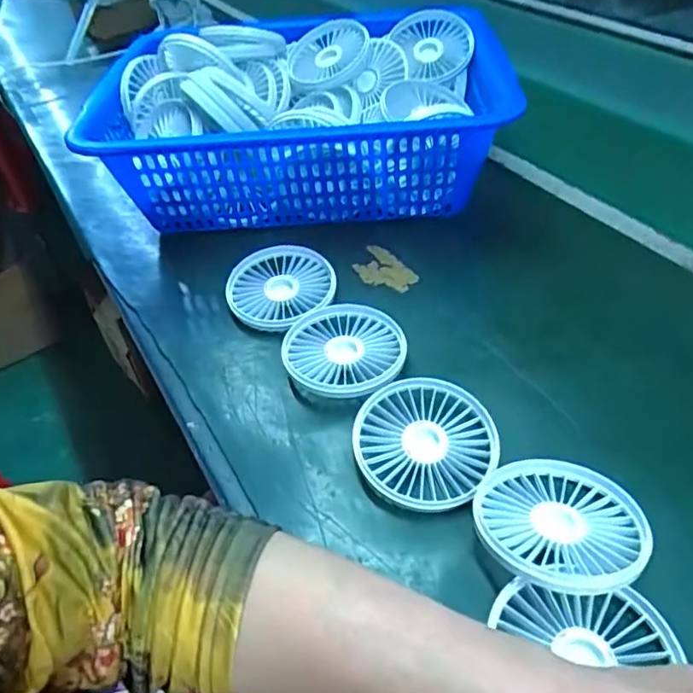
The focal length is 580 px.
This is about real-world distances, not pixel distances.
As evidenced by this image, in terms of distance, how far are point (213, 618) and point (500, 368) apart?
0.856ft

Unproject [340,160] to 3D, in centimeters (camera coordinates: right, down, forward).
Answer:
(-0.5, -16.1, 50.3)

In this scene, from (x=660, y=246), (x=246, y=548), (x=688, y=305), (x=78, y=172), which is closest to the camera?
(x=246, y=548)

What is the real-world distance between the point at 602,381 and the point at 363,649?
25.8 centimetres

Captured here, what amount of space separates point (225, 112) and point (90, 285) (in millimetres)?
876

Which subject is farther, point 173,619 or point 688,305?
point 688,305

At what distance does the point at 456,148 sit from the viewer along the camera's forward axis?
19.53 inches

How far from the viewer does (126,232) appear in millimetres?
564

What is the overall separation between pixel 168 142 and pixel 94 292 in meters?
0.908

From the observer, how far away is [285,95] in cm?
63.8

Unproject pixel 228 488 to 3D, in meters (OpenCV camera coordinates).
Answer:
(-0.075, 0.091, 0.368)

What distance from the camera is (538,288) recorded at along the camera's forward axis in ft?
1.512

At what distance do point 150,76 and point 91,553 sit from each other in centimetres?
46.2

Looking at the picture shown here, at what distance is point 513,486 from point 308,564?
14.5cm

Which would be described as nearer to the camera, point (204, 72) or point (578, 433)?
point (578, 433)

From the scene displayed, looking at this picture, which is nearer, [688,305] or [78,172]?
[688,305]

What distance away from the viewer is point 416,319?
468 millimetres

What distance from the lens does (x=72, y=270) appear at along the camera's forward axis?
1293 mm

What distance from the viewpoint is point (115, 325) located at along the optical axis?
1.279 meters

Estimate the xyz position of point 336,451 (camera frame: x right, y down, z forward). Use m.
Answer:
(-0.006, 0.067, 0.370)

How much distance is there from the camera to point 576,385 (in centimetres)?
39.9

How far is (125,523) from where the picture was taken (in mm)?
265

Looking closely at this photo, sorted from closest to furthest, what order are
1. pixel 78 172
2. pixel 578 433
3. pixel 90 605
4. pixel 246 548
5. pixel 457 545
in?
pixel 90 605, pixel 246 548, pixel 457 545, pixel 578 433, pixel 78 172
